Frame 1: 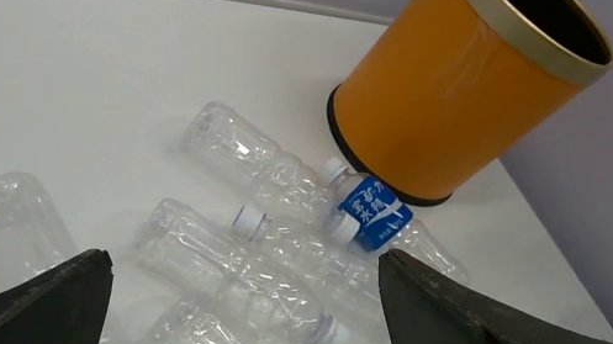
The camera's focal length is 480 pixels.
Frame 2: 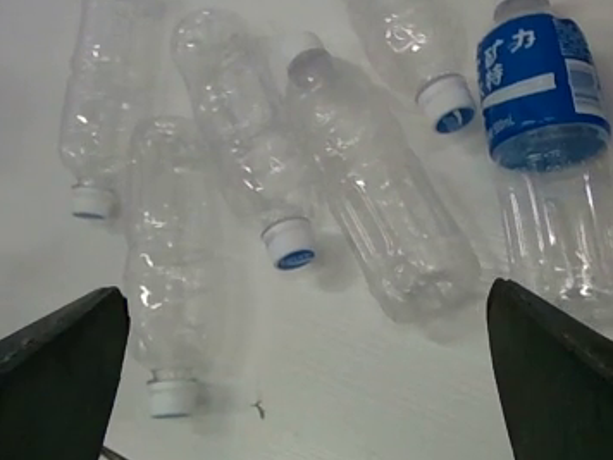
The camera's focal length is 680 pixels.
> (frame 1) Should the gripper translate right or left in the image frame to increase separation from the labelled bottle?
Right
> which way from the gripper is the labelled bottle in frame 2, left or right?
Right
